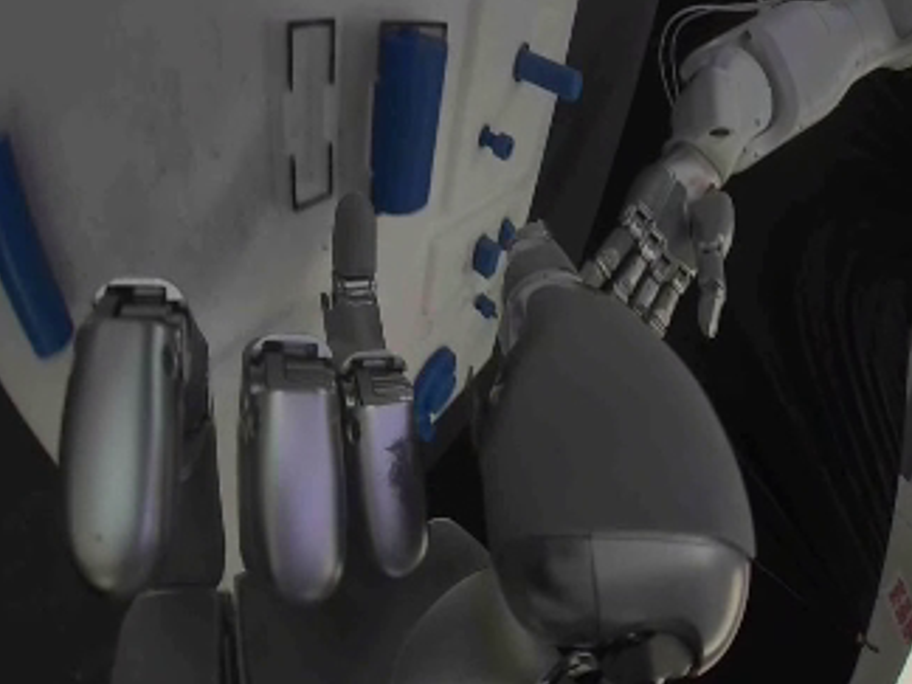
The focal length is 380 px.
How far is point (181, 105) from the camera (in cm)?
9.8
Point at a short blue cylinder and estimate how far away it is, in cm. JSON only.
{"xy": [409, 83], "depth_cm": 13.6}
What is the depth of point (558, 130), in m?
0.354
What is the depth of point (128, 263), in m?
0.103
